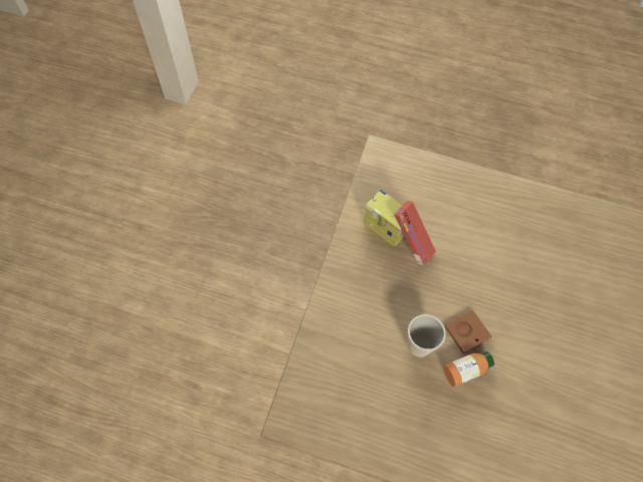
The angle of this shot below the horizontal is 64°.
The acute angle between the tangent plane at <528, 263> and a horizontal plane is 0°.
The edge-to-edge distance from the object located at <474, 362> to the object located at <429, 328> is 3.4 centimetres.
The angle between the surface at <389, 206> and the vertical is 90°.
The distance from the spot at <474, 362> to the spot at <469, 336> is 6.6 centimetres.
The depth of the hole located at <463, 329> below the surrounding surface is 0.6 centimetres.
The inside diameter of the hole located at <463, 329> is 3.2 centimetres.
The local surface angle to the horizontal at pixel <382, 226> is 90°.
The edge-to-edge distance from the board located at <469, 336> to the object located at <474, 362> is 1.1 centimetres.
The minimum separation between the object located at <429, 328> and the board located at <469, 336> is 3.8 centimetres.
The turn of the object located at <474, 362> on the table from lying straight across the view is 23°.
